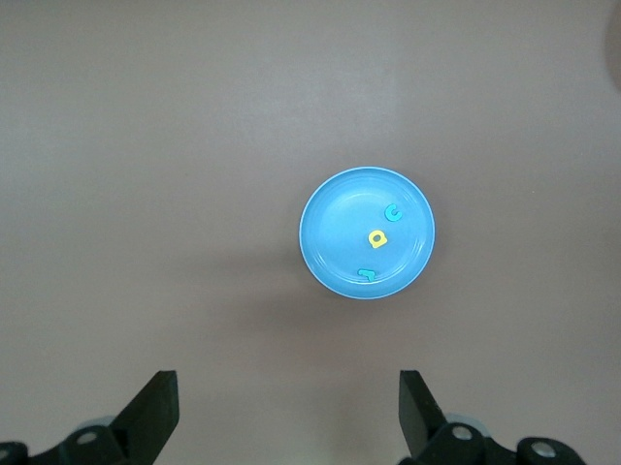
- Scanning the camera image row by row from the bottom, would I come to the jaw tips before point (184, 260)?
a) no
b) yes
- b)
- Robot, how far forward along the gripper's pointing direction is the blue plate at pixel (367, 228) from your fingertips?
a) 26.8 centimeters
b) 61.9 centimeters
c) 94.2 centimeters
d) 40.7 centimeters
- d)
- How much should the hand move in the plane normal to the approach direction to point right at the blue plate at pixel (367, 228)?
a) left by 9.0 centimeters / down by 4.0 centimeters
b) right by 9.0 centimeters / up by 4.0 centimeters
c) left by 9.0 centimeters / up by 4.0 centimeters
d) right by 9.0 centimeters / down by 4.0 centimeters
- b)
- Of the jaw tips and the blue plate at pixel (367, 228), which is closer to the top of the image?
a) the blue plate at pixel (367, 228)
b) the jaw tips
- a)
